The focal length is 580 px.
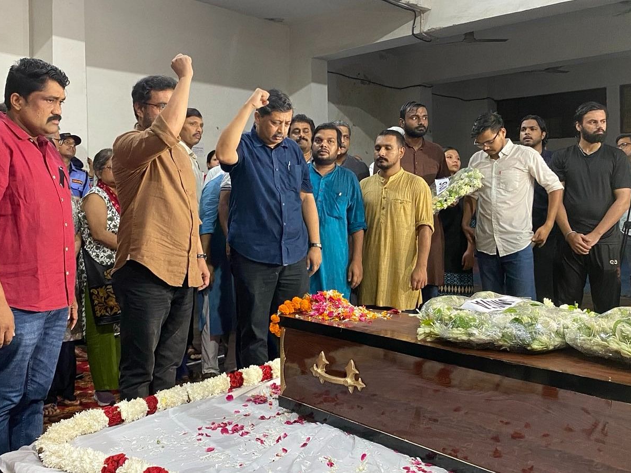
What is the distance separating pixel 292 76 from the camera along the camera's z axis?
23.2 ft

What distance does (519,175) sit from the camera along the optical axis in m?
3.67

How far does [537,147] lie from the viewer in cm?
426

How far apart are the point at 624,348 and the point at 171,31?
18.5 feet

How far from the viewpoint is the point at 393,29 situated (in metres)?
6.06

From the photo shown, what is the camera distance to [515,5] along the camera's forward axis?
16.9 feet

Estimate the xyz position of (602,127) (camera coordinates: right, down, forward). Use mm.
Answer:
(1874, -712, 3812)

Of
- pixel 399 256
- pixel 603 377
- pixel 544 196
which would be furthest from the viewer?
pixel 544 196

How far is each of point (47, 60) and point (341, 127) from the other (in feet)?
8.82

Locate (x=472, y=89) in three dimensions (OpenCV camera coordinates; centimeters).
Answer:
(247, -231, 916)

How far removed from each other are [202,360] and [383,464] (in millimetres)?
2462

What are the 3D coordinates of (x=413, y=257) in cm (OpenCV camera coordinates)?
(57, 12, 339)

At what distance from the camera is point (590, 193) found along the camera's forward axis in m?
3.81

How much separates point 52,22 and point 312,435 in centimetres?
447

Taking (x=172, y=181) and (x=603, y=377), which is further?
(x=172, y=181)

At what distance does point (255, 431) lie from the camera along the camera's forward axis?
179 cm

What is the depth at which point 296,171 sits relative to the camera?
9.60 feet

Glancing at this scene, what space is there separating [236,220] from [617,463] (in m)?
1.98

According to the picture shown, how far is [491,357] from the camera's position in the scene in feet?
4.67

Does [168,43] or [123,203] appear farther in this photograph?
[168,43]

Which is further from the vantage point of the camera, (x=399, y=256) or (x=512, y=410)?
(x=399, y=256)

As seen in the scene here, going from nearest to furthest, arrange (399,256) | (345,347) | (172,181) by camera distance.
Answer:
(345,347)
(172,181)
(399,256)

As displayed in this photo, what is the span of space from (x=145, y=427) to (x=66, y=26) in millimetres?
4191
